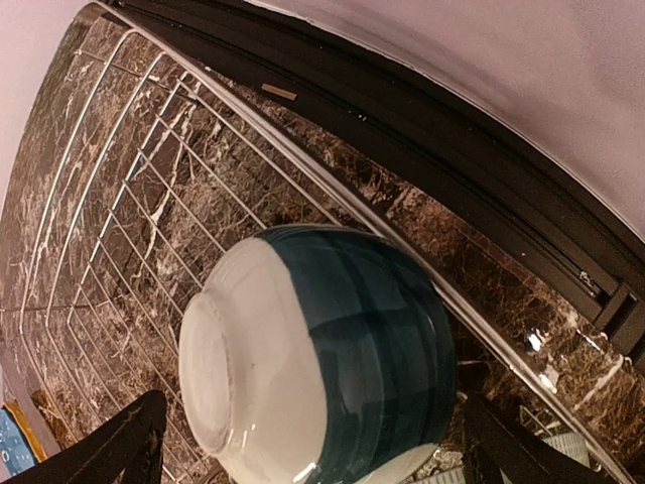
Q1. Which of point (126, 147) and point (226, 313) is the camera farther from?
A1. That would be point (126, 147).

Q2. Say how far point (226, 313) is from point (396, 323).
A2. It comes to 49 millimeters.

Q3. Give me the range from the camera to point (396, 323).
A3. Its depth is about 89 millimeters.

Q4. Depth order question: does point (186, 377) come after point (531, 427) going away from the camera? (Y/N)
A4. N.

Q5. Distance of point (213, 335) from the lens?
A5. Roughly 100 millimeters from the viewpoint.

